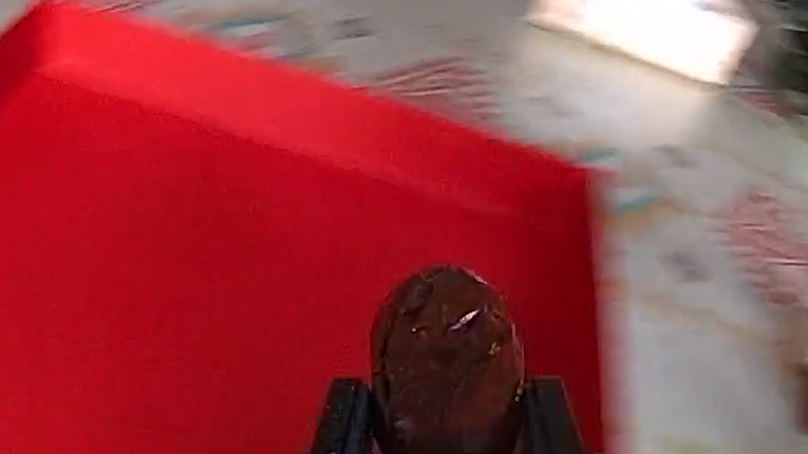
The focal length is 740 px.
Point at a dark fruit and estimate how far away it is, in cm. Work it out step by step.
Pixel: (446, 353)
Opposite edges: (372, 383), (522, 383)
Span in pixels = 522 - 372 = 150 px
Physical span ≈ 2.5 cm
Distance from the camera = focal length × physical span / span in pixels = 740 × 2.5 / 150 = 12.3 cm
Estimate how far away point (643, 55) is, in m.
0.460
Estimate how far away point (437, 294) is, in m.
0.125
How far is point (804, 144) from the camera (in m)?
0.469
